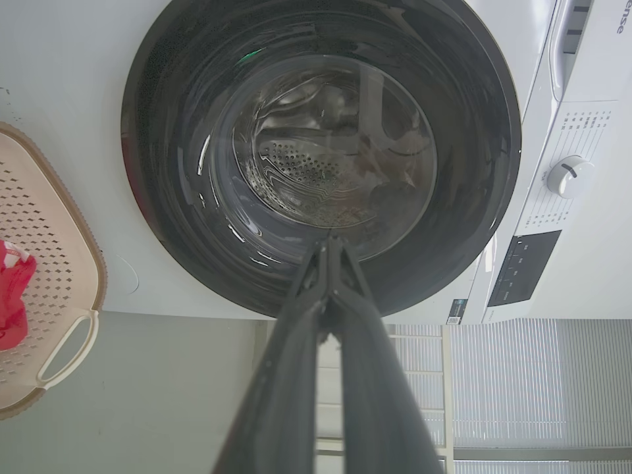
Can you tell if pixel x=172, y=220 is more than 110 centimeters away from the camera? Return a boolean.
false
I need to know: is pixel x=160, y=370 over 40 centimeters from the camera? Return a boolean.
true
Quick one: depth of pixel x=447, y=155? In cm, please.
40.2
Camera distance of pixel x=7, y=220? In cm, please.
45.3
